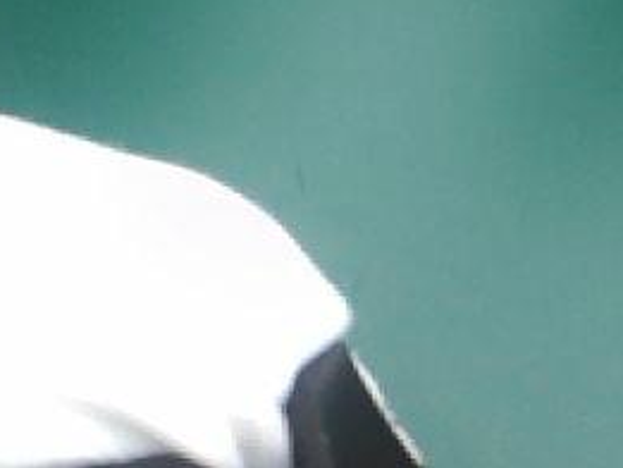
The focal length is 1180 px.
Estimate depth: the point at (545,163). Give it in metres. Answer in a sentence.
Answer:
From the lens, the point at (545,163) is about 0.529 metres away.
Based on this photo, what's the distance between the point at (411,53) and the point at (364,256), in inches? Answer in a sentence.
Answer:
Measured point to point, the point at (411,53) and the point at (364,256) are 4.3 inches apart.
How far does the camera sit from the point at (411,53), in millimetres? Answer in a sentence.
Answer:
The estimated depth of the point at (411,53) from the camera is 551 millimetres.
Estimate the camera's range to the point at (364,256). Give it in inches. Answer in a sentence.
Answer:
In camera coordinates, the point at (364,256) has a depth of 19.7 inches.
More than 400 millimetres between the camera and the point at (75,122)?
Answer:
yes
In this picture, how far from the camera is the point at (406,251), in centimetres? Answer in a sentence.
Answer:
The point at (406,251) sits 50.4 centimetres from the camera.
